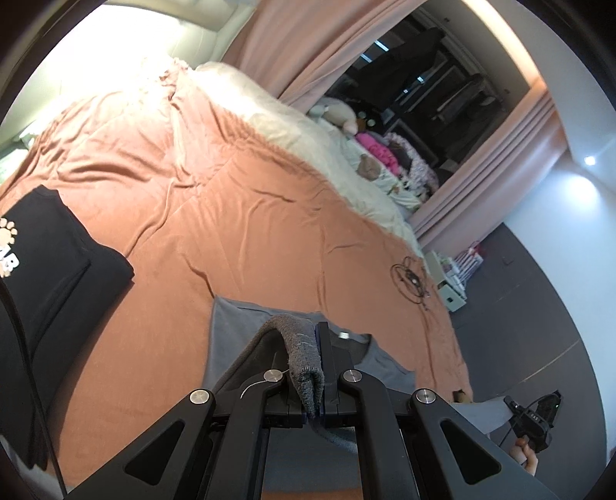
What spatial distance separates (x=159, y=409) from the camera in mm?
215

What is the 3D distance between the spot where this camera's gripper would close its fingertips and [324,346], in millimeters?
36

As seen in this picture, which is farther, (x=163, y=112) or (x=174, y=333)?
(x=163, y=112)

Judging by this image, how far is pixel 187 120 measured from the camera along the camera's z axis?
582 mm

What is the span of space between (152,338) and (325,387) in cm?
30.3

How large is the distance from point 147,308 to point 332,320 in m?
0.39

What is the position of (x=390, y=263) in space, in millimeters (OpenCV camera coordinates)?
(339, -15, 955)

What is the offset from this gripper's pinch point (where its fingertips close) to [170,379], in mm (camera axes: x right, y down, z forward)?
(-186, 116, 121)

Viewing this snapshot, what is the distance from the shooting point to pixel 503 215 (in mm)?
1555

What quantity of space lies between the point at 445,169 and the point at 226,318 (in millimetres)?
2453

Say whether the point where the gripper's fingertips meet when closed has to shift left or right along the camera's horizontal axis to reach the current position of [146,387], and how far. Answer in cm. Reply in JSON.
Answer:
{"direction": "left", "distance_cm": 20.8}

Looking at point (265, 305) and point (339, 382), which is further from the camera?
point (265, 305)

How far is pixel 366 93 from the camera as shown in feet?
4.91

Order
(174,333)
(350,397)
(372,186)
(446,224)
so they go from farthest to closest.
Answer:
(446,224) → (372,186) → (174,333) → (350,397)

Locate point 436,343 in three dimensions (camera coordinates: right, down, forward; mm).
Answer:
(497, 298, 795)

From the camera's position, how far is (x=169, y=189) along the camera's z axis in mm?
456

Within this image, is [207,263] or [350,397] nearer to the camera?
[350,397]

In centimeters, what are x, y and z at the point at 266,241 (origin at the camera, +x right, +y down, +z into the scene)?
(-10.6, -6.4, 57.4)

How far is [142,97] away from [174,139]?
0.600 ft

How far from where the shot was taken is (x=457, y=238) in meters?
1.74

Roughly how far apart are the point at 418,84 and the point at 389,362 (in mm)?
2672

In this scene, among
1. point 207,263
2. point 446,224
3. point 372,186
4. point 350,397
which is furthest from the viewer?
point 446,224

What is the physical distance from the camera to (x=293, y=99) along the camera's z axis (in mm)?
1125

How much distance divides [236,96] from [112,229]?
0.82 meters

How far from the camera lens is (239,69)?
1002mm

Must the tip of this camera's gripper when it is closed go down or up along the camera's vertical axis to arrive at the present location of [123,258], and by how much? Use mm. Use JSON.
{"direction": "up", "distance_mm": 49}

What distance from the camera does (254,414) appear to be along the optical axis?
0.06 meters
